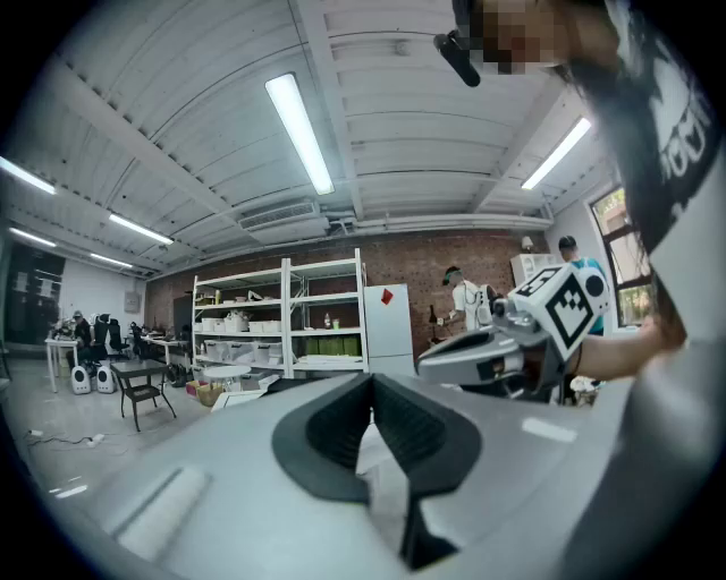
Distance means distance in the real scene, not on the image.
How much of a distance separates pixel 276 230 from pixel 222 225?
1.269m

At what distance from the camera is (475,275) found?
2642 millimetres

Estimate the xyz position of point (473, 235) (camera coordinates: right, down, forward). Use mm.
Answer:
(1980, -1016, 2759)

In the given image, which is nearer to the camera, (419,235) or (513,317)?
(513,317)

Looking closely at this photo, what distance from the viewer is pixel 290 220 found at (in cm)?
241.6

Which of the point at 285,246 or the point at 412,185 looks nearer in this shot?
the point at 412,185

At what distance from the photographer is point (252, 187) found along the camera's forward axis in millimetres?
1899

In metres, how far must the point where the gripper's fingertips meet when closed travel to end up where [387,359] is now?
2.029

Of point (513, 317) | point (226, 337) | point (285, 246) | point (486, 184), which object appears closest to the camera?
point (513, 317)

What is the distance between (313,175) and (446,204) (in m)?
2.321

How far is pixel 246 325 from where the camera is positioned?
2.387 metres

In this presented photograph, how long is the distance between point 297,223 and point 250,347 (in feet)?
6.326

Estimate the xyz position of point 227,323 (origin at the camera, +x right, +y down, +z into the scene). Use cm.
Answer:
(-214.2, 51.7, 221.4)

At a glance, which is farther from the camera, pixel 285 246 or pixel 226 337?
pixel 285 246

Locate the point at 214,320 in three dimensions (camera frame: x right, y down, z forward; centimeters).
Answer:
(-246.6, 49.0, 225.6)

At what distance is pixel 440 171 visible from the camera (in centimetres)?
196.0

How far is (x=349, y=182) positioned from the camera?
1.879 metres

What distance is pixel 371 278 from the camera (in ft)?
9.182

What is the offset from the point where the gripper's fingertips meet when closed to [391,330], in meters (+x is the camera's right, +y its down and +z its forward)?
(0.309, 0.429, 1.903)

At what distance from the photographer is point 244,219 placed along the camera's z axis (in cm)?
221.3

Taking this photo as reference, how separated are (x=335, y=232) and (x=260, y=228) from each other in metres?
1.260

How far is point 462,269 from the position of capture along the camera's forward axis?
268.1 centimetres

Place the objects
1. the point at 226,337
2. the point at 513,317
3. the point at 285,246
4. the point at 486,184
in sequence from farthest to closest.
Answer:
the point at 285,246 > the point at 226,337 > the point at 486,184 > the point at 513,317

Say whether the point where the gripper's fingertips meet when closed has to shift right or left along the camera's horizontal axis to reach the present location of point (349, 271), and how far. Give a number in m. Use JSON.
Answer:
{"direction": "left", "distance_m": 0.243}

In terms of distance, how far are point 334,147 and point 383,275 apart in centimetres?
193.5

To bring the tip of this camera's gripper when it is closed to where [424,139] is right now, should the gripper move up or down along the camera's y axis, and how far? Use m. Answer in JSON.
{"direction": "up", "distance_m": 1.738}

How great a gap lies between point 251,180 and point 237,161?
0.351 metres
